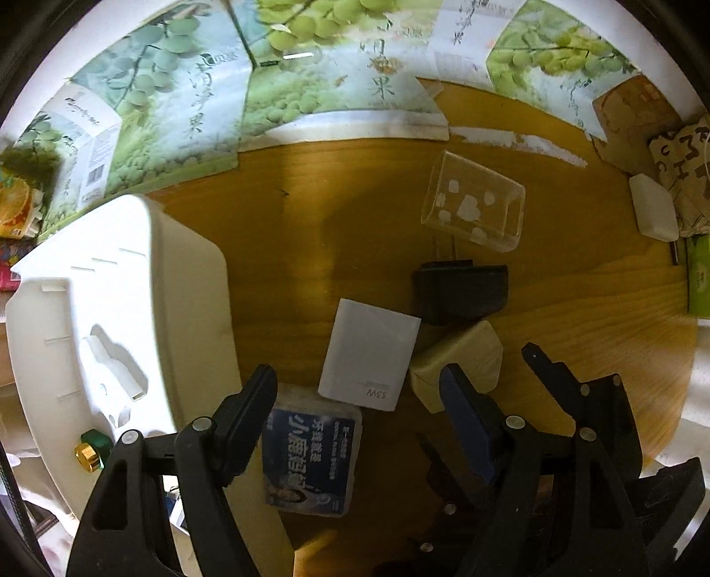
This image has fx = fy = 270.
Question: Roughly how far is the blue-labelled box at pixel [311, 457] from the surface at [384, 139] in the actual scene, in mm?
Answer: 208

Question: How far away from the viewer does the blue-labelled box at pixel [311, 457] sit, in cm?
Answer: 13.5

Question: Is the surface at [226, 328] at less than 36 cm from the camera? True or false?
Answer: True

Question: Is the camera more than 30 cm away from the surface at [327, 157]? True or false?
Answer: False

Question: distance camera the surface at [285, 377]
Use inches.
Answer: 6.6

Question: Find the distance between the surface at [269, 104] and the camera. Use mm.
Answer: 162

